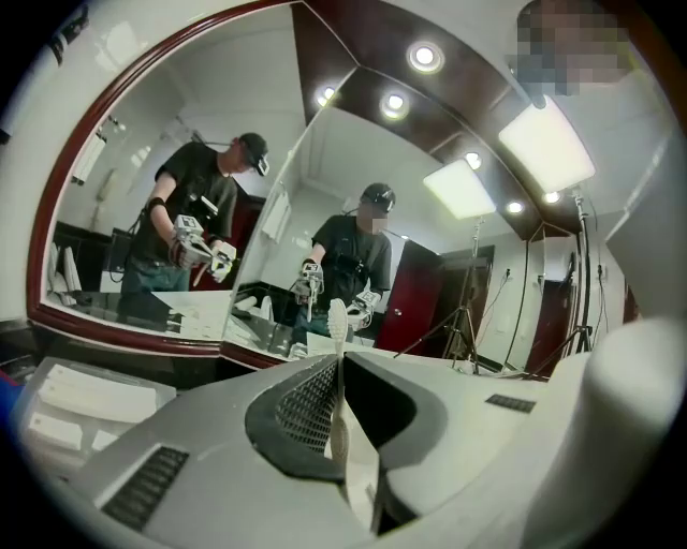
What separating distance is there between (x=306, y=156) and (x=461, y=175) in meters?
1.314

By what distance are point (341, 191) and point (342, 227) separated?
3.410ft

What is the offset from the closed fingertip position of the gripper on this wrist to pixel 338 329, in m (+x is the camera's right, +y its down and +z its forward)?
(-0.009, -0.008, 0.011)

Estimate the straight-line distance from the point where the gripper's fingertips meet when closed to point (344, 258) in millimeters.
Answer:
864

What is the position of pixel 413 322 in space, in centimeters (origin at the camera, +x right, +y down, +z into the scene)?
(92.1, 64.4, 187.4)

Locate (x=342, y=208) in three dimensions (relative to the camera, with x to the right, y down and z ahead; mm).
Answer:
(31, -754, 1870)

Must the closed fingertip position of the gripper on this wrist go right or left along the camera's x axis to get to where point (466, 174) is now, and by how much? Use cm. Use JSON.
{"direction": "right", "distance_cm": 65.9}

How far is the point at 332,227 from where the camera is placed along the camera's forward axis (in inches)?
39.92

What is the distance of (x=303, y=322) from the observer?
93.8cm

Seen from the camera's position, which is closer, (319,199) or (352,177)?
(352,177)

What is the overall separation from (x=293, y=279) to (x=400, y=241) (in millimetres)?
1400

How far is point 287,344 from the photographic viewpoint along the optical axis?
657 mm

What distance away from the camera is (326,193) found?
1.827 m

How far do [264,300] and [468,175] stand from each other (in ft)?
5.143

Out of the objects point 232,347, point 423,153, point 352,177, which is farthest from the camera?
point 352,177

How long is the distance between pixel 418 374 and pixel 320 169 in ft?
6.095

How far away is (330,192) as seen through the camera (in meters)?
1.833

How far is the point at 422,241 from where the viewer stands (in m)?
2.012

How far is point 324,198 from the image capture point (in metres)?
1.820

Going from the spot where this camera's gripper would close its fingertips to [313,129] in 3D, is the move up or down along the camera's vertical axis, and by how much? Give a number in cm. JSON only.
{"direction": "up", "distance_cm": 118.4}

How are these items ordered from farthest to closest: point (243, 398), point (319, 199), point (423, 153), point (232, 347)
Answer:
point (319, 199) → point (423, 153) → point (232, 347) → point (243, 398)

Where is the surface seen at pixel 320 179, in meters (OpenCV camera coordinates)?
(-0.227, -1.046, 1.693)

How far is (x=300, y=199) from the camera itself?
1.744 m

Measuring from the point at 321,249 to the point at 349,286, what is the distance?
288mm

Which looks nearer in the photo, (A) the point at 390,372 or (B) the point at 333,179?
(A) the point at 390,372

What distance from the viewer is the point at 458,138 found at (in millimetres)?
593

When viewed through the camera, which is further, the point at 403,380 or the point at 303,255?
the point at 303,255
